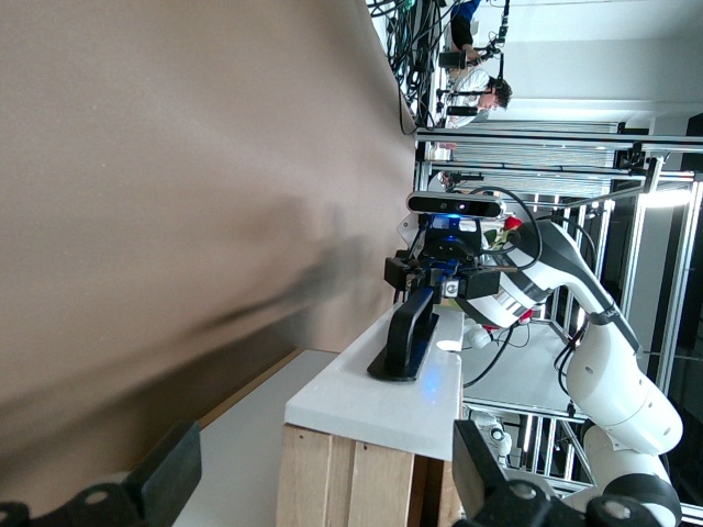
Q: quick check: point (475, 441) or point (394, 457) closer to cam?
A: point (475, 441)
Q: How much more distant than point (26, 63) is point (236, 224), in meters?
A: 0.191 metres
Q: Distance of point (167, 259) from the lens, in meters?
A: 0.289 metres
Q: From where this photo was taken, how far away is point (307, 295), in meters?
A: 0.575 metres
Q: Work out how far point (114, 444) is from the camera's viewpoint. Answer in meters.
A: 0.259 metres
Q: How far do you reckon point (307, 295) is from point (167, 259), in meters?
A: 0.296 metres
Q: How far off is point (26, 63) from point (394, 457), in meters?
A: 0.240 metres
